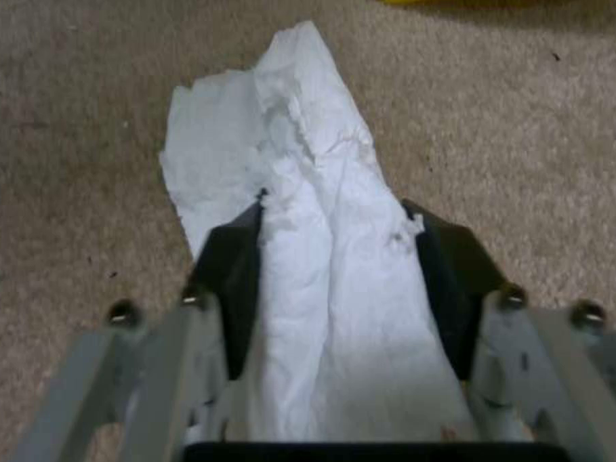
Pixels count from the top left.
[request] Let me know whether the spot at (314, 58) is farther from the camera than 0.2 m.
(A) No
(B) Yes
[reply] (A) No
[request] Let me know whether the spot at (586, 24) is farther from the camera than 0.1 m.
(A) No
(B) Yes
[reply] (B) Yes
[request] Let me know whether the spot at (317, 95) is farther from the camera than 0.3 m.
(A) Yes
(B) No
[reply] (B) No
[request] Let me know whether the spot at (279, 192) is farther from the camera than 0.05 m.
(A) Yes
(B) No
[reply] (A) Yes
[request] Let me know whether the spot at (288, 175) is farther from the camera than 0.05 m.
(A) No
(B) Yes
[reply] (B) Yes
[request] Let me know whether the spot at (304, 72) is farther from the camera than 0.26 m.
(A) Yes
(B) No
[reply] (B) No
